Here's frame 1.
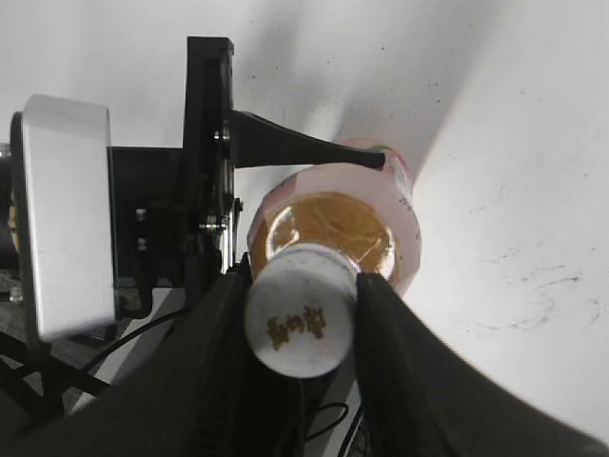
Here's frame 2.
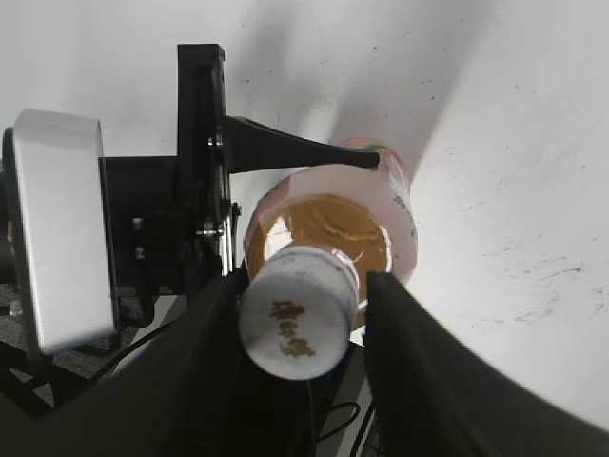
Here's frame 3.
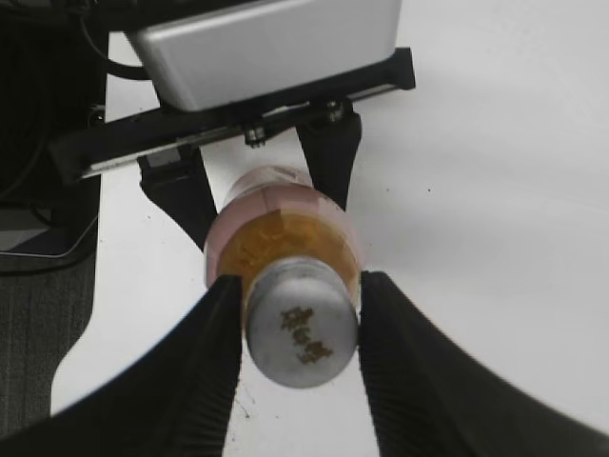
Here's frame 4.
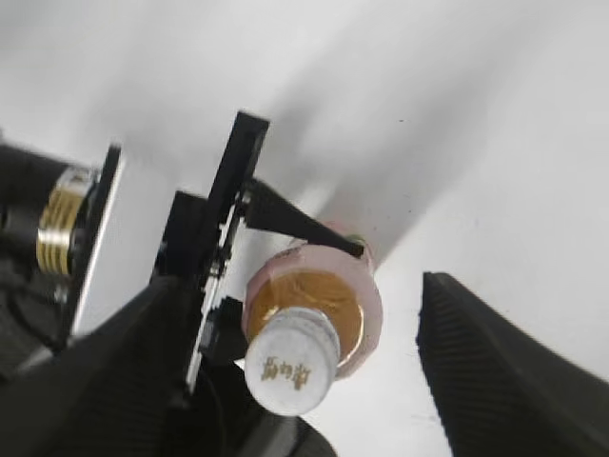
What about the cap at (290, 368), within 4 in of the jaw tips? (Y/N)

Y.

